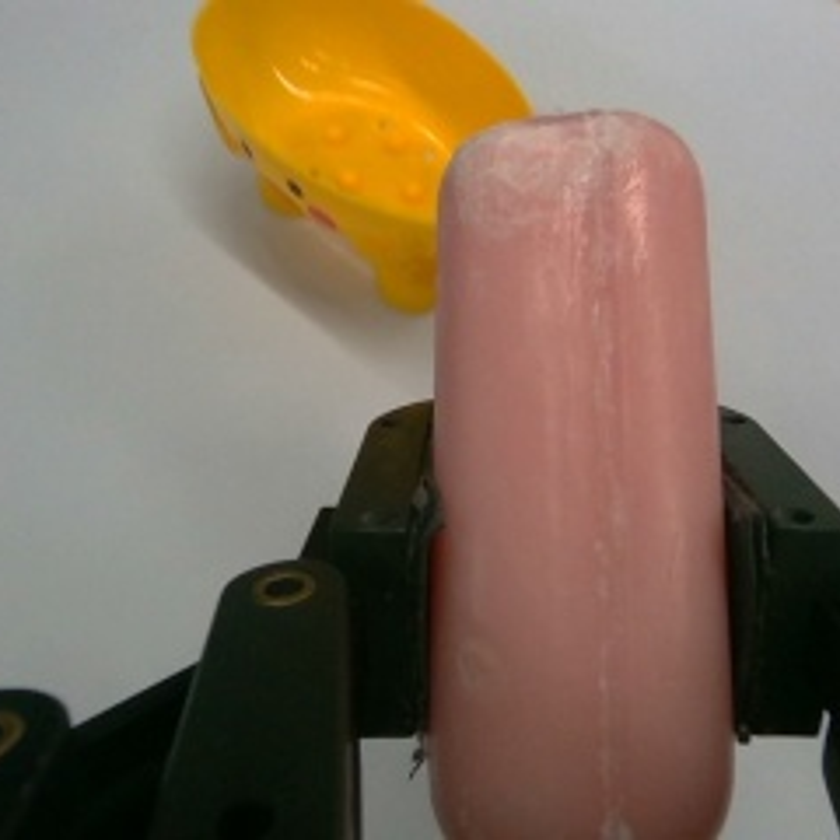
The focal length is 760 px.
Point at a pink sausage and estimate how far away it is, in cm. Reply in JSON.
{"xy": [579, 733], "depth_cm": 7.2}
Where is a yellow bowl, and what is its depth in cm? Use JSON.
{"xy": [351, 85], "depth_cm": 25.6}
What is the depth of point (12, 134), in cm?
28.4
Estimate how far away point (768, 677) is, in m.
0.076
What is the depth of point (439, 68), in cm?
25.8
